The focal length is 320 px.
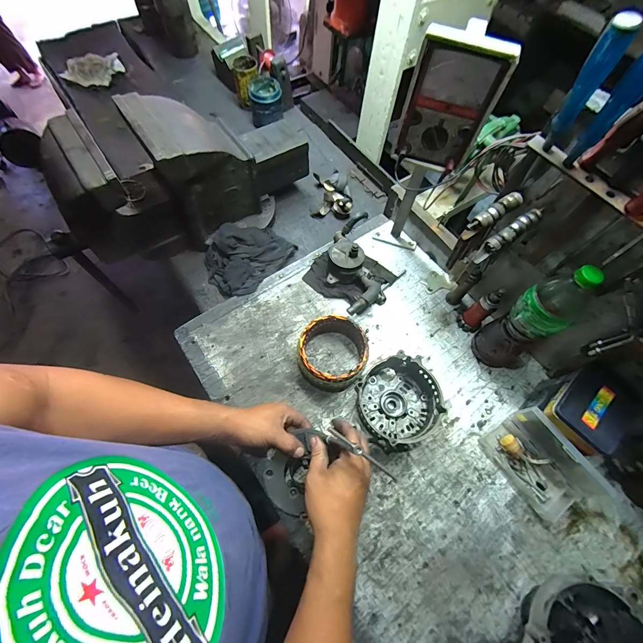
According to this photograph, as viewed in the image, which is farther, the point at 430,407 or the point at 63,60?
the point at 63,60

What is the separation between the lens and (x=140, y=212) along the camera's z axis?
2.055 ft

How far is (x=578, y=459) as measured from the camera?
1.625ft

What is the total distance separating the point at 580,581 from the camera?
1.392 feet

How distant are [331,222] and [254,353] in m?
0.427

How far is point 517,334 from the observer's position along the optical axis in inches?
21.50

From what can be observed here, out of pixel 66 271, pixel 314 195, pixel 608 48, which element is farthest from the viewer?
pixel 66 271

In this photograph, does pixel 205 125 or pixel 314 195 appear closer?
pixel 205 125

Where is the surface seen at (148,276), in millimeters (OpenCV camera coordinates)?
(-918, -241, 1687)

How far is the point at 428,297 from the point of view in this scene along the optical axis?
28.48 inches

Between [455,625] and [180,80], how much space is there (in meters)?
1.515

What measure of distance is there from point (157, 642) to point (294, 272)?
618 mm

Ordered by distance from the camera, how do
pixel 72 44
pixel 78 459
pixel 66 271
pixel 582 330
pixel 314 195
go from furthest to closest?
pixel 66 271, pixel 72 44, pixel 314 195, pixel 582 330, pixel 78 459

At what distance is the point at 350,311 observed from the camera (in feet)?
2.144

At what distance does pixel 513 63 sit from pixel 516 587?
2.468 ft

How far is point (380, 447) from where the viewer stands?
0.581 metres

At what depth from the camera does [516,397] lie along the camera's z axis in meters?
0.629

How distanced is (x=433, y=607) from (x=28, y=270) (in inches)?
79.99

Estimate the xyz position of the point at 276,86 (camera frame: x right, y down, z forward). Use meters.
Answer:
(-0.132, -0.686, 0.927)

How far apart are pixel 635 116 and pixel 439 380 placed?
18.20 inches

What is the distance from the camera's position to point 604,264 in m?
0.440

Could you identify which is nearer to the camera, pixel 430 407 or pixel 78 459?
pixel 78 459

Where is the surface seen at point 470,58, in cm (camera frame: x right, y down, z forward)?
(19.6, -34.5, 41.8)
